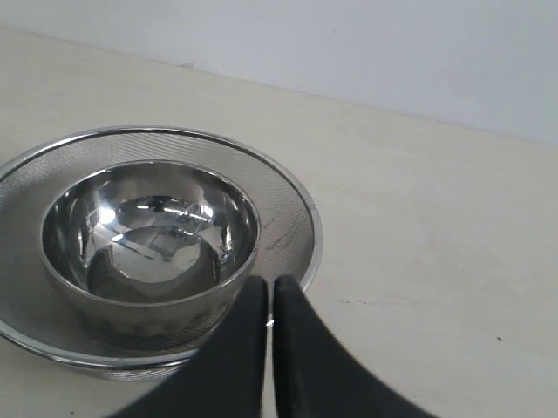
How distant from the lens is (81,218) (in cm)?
30.2

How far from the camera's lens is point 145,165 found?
329 mm

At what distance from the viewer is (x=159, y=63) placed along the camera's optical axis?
68.6 cm

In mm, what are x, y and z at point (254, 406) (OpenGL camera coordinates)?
(-3, -30, -62)

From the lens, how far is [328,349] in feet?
0.26

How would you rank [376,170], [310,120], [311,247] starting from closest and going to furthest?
[311,247], [376,170], [310,120]

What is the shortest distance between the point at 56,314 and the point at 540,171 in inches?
22.93

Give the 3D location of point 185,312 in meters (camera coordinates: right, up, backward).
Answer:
(-0.053, -0.069, -0.248)

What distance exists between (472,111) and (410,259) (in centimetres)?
33.6

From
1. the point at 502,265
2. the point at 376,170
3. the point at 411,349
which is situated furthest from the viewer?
the point at 376,170

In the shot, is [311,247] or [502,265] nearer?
[311,247]

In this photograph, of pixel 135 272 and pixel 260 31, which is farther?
pixel 260 31

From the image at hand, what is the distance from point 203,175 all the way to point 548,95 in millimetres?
516

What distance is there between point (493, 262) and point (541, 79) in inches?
12.44

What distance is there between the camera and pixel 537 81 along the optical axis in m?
0.58

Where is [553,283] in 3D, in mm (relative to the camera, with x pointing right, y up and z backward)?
(253, -83, -398)

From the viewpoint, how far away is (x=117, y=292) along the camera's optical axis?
28.5 centimetres

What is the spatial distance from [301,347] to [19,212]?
0.29 m

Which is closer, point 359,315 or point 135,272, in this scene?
point 135,272

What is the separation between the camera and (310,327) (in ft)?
0.29

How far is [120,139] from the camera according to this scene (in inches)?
14.33

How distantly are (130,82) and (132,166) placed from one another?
1.094ft

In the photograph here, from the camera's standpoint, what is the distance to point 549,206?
0.51 metres
